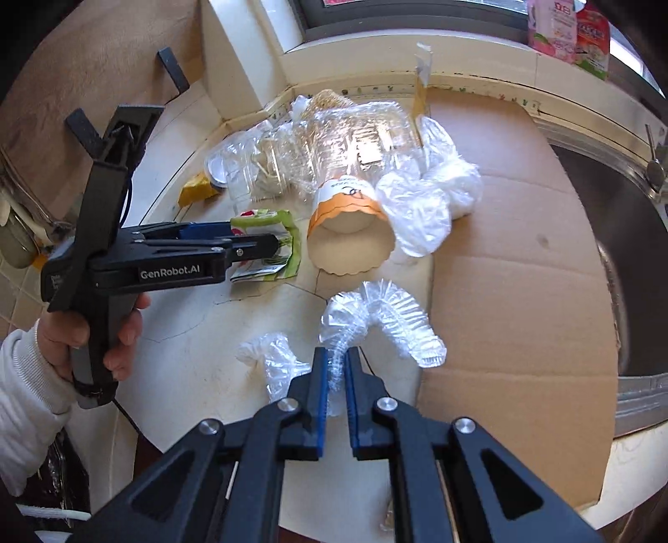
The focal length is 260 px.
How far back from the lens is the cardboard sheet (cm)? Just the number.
15.1
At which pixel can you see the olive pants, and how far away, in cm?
not visible
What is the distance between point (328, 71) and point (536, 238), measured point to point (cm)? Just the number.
40.8
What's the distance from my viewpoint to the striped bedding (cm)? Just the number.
striped bedding not visible
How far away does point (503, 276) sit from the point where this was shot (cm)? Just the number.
14.8
